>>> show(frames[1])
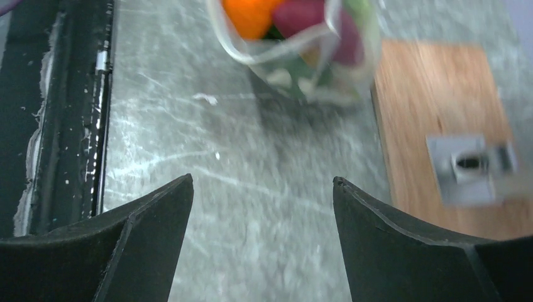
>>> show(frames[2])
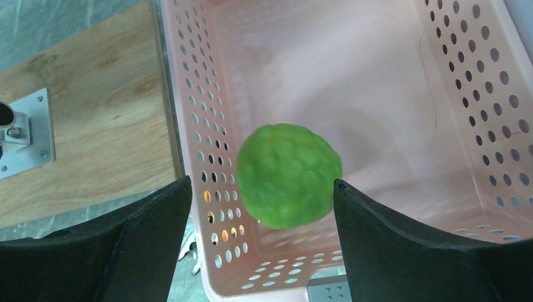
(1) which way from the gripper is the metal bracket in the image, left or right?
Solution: left
